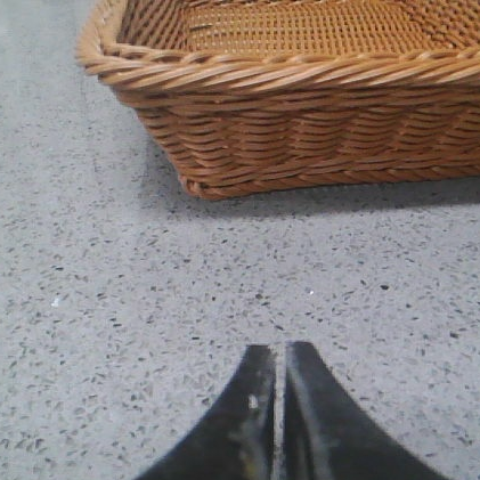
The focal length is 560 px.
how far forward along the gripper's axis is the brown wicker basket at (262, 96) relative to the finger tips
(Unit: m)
Roughly 0.103 m ahead of the tips.
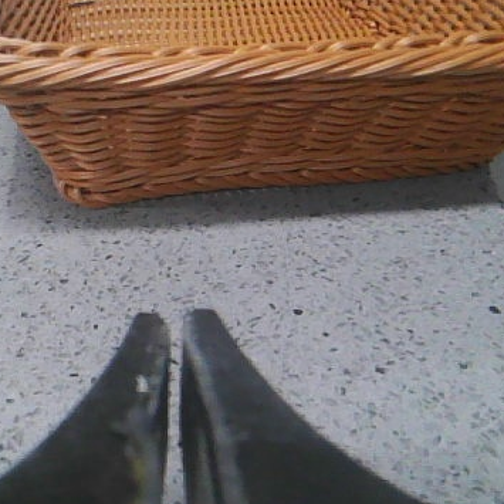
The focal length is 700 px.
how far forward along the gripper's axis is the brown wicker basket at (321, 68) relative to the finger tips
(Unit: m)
Roughly 0.110 m ahead of the tips.
